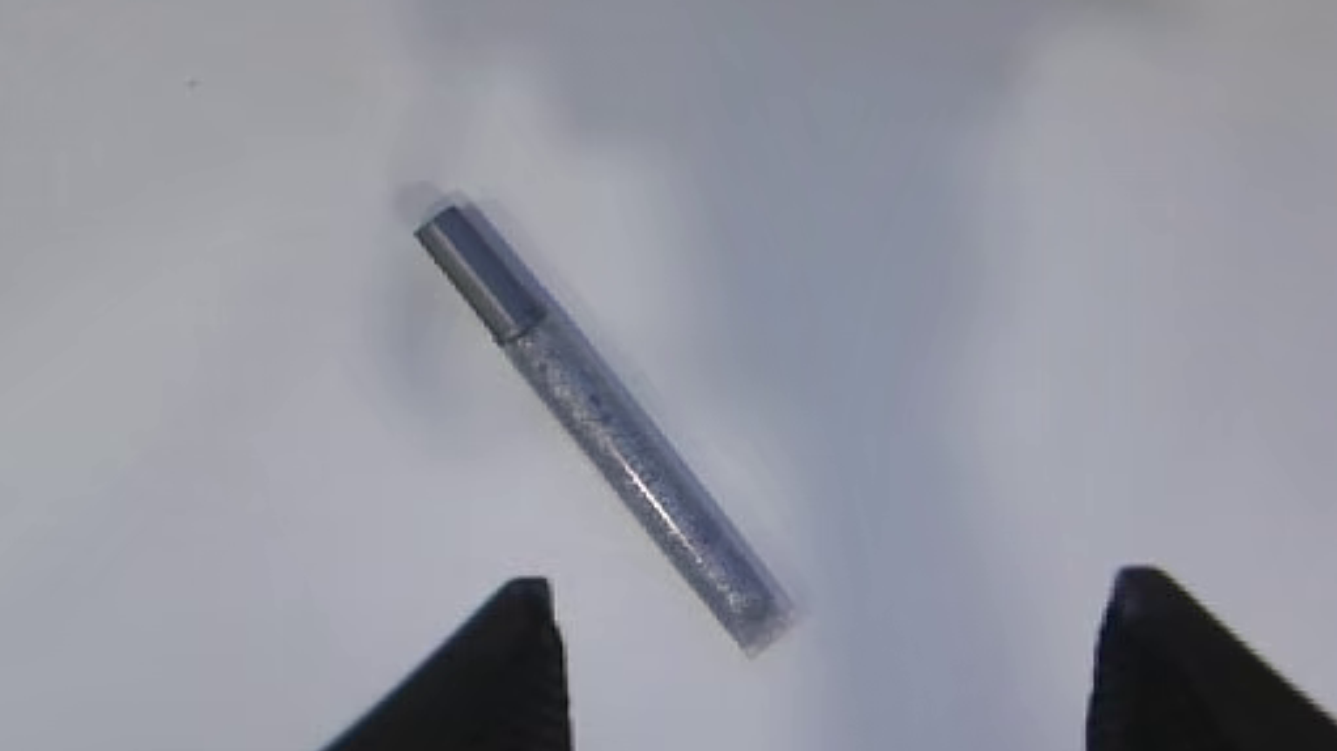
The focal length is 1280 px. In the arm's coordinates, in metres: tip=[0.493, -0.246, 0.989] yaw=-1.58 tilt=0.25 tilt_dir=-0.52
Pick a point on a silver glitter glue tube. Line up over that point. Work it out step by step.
Silver glitter glue tube: at (545, 344)
Spot straight below the gripper: (710, 279)
Error right in the picture ≈ -0.039 m
Error up in the picture ≈ -0.012 m
Picture right, in the arm's axes = (cos(yaw), sin(yaw)) = (cos(-1.58), sin(-1.58)) = (-0.009, -1.000)
Picture up, in the arm's axes = (-sin(yaw), cos(yaw)) = (1.000, -0.009)
Move = error right * picture right + error up * picture up = -0.039 * (-0.009, -1.000) + (-0.012) * (1.000, -0.009) = (-0.012, 0.039) m
New position = tip + move = (0.493, -0.246) + (-0.012, 0.039) = (0.481, -0.207) m
Distance to move = sqrt((-0.012)^2 + 0.039^2) = 0.041 m
Lined up before the move (within 0.02 m)? 0.041 >= 0.02, so no
